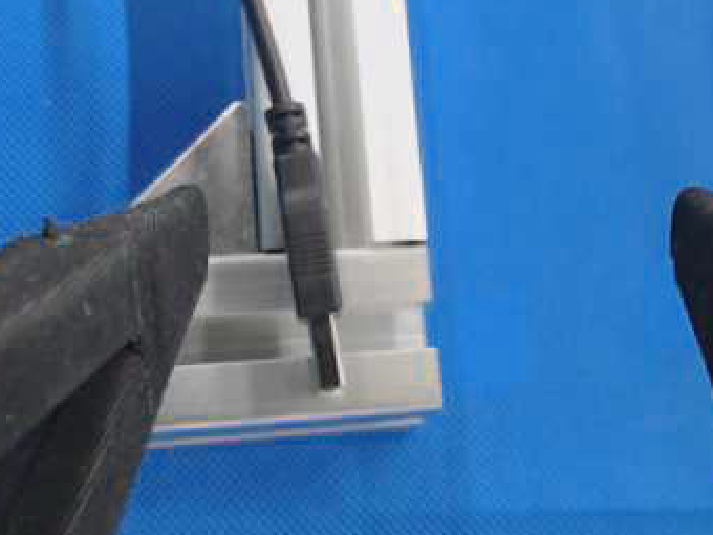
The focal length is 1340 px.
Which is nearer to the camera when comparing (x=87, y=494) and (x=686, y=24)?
(x=87, y=494)

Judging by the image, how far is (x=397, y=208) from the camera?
227 mm

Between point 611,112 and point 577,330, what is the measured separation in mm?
46

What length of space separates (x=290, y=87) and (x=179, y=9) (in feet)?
0.136

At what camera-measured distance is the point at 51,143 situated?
24.8 cm

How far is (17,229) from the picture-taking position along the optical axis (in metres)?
0.243

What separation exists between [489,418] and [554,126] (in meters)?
0.060

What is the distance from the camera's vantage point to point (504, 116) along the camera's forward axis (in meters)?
0.263

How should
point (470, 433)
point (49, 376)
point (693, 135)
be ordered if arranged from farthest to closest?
point (693, 135)
point (470, 433)
point (49, 376)

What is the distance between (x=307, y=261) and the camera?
0.213 metres

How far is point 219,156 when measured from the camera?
9.01 inches

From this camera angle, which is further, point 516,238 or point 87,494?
point 516,238

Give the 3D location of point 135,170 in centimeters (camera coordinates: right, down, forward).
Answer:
(-4.1, -1.8, 24.9)

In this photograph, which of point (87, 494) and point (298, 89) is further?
point (298, 89)

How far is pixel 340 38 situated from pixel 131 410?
116 millimetres

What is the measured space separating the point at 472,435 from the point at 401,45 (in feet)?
0.237

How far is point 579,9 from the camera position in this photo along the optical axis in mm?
273

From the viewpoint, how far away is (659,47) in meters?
0.273

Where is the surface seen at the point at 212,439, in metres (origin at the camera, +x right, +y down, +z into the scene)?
(-0.024, 0.029, 0.228)

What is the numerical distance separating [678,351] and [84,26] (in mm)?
130

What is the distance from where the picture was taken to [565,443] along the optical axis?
0.249 meters

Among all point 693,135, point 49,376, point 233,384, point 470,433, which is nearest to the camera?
point 49,376

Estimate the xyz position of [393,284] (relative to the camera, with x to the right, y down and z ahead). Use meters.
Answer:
(0.006, 0.003, 0.224)
